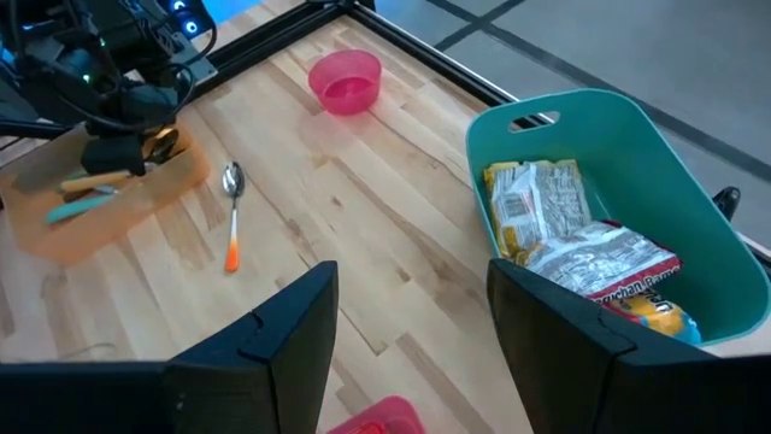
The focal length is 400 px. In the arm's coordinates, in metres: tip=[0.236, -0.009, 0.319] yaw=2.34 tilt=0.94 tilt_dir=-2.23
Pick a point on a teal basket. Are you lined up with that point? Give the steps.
Teal basket: pixel (675, 181)
Spot straight below the gripper: (459, 415)
Offset right in the picture ≈ 0.228 m
Offset up in the picture ≈ 0.190 m
Picture right, in the arm's axes = (cos(yaw), sin(yaw)) = (cos(2.34), sin(2.34)) = (-0.696, 0.718)
Picture up, in the arm's axes = (-sin(yaw), cos(yaw)) = (-0.718, -0.696)
Move = offset right · picture right + offset up · picture up = 0.228 · (-0.696, 0.718) + 0.190 · (-0.718, -0.696) = (-0.295, 0.031) m
Target = tip + move = (0.236, -0.009) + (-0.295, 0.031) = (-0.059, 0.022) m
Length of the move = √((-0.295)² + 0.031²) = 0.297 m
Lined up (within 0.02 m)? 0.297 ≥ 0.02, so no
